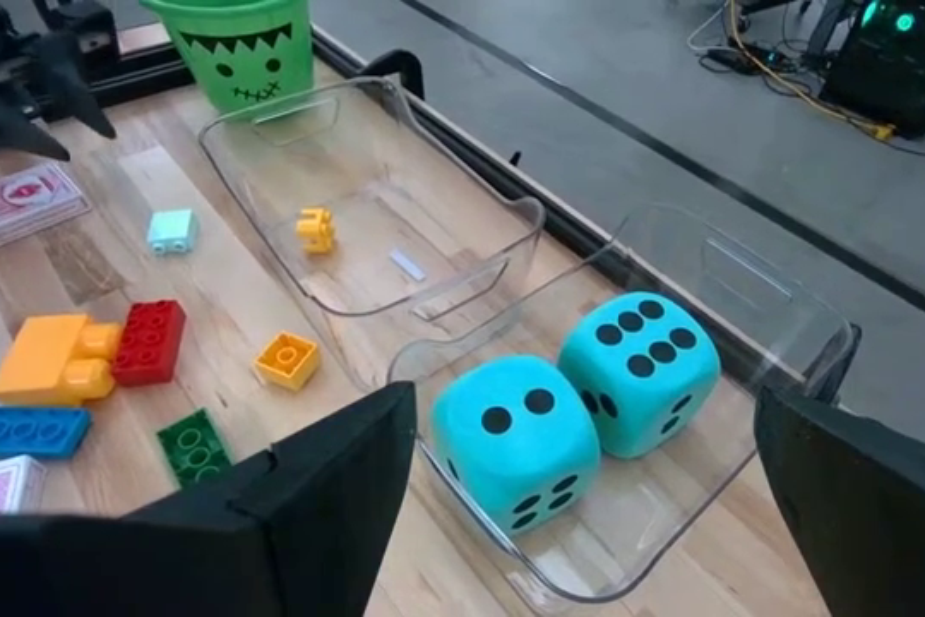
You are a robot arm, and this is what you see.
> Always grabbing the leftmost remaining item in view, which of the yellow block near [53, 369] or the green brick near [196, 451] gets picked second?
the green brick
> To list the green brick near [196, 451] ahead of the yellow block near [53, 369] when naming things across the image from one edge to the other, which edge, left or right, do you begin at?
right
